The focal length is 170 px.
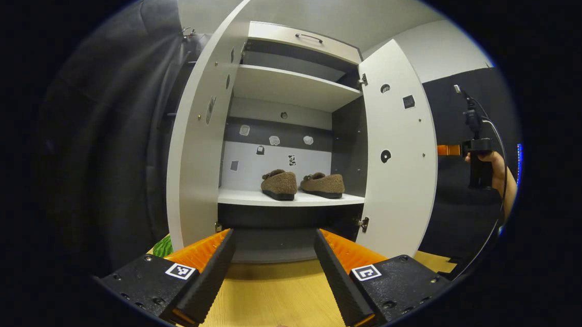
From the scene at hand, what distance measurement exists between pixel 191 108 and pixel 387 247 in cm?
54.4

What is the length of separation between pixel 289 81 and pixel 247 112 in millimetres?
240

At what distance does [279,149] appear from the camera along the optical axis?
67.8 centimetres

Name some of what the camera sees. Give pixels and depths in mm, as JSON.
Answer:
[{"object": "open cabinet", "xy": [302, 88], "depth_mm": 543}]

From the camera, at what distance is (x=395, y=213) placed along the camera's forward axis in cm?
35.8

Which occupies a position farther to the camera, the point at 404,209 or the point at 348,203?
the point at 348,203

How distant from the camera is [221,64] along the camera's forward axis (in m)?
0.197

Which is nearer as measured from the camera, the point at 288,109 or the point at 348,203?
the point at 348,203

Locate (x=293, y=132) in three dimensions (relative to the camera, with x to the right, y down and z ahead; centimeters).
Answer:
(1.0, -15.2, 69.3)

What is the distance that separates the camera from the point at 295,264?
520 millimetres

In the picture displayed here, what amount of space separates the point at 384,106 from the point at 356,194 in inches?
13.81

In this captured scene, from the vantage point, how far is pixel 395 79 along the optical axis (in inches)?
14.13

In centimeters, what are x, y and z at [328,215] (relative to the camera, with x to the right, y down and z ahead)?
(17.0, 26.1, 68.6)

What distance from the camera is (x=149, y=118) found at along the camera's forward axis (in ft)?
1.657

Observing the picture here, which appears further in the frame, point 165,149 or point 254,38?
point 165,149

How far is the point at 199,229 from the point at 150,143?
633 mm

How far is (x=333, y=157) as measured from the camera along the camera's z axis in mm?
727

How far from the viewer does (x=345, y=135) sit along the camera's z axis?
0.642 metres
